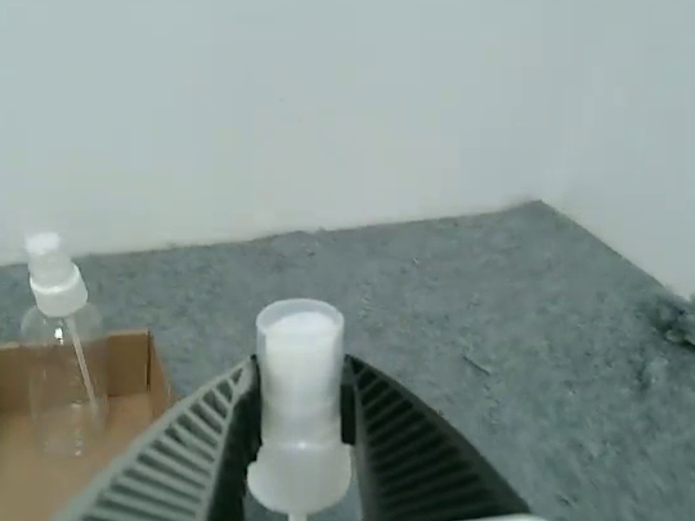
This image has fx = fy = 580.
1. How far is point (134, 229) from point (290, 166)? Measure in metres. Reply in plain English.
About 0.152 m apart.
2. What's the length of the vector from the white wall seen at (312, 79) to point (263, 431)? Measure in metres. Reply in plain English.
The distance is about 0.423 m.
3. depth of the white wall seen at (312, 79)
Measure in metres. Reply in plain English.
Approximately 0.506 m.
4. am i right that point (137, 37) is further from camera than point (568, 274)
Write 1 for yes and 0 for no.
0
5. Work out how far point (286, 270) is from point (568, 274). Measure in metres. Reply in plain English.
Estimated: 0.327 m.
